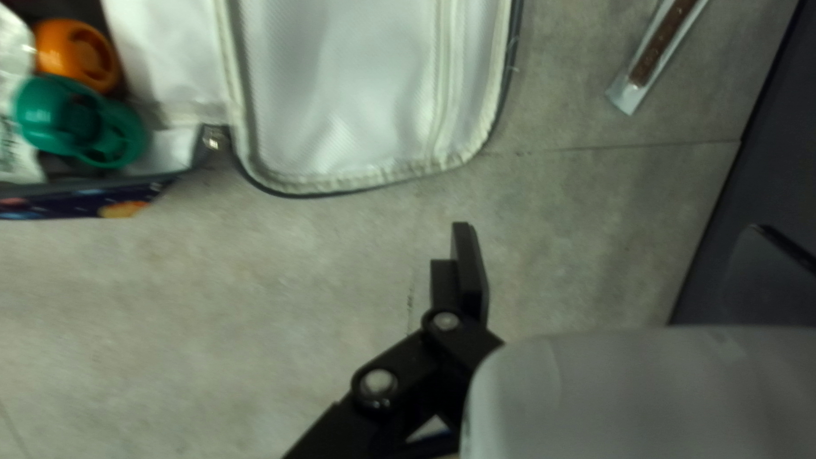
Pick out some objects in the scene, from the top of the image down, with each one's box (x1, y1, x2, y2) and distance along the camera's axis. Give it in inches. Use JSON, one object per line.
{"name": "open fabric case", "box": [0, 0, 521, 198], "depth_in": 9.9}
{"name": "clear plastic packet", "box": [606, 0, 708, 115], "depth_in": 12.8}
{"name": "brown stick in wrapper", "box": [629, 0, 699, 87], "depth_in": 13.3}
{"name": "orange plastic toy", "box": [34, 19, 121, 94], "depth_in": 7.5}
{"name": "green plastic toy", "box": [14, 73, 147, 169], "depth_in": 7.0}

